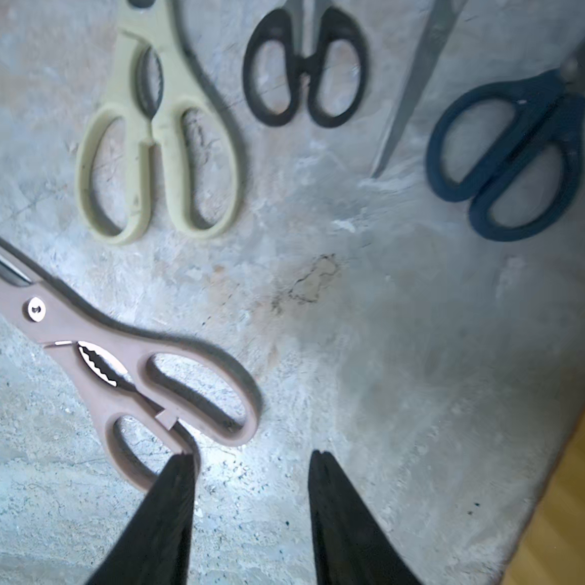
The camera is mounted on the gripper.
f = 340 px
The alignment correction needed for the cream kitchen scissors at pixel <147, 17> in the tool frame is 5 centimetres left and 12 centimetres up.
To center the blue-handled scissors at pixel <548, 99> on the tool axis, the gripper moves 14 centimetres right and 9 centimetres up.
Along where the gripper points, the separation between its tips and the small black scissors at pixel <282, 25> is 14 centimetres.
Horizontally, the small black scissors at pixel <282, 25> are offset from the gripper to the right.
